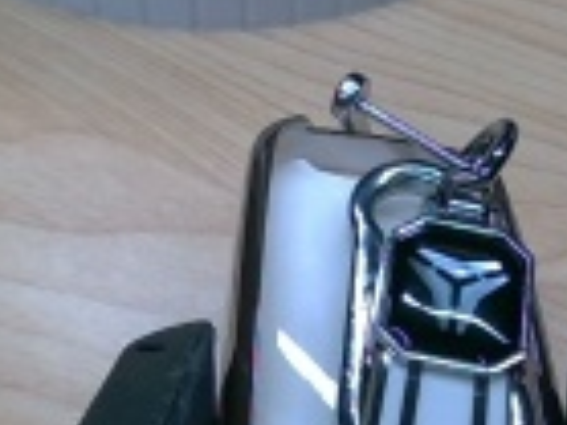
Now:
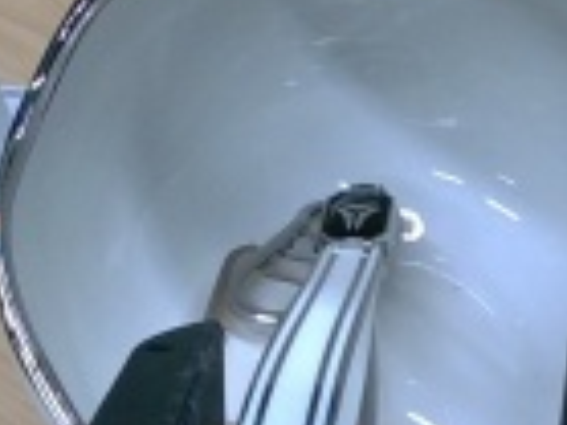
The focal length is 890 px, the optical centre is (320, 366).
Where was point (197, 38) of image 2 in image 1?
out of view
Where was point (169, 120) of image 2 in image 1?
out of view
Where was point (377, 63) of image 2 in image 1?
out of view
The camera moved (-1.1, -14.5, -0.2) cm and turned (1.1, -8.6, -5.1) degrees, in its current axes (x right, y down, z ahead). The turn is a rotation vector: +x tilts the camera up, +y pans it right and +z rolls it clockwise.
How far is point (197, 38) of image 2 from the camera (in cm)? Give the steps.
In image 1: out of view, so can't triangulate
Estimated depth ≈ 17.5 cm
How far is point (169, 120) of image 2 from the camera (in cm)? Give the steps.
In image 1: out of view, so can't triangulate
Estimated depth ≈ 18.2 cm
